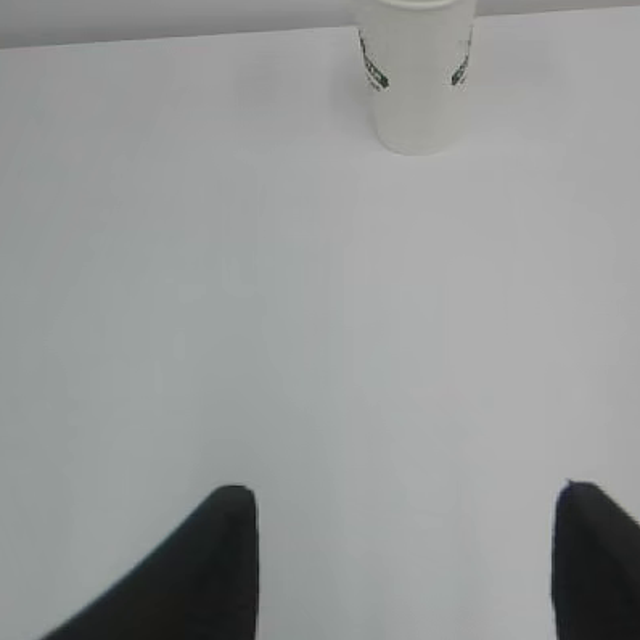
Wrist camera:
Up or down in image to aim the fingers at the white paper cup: up
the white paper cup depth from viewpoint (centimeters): 43.8
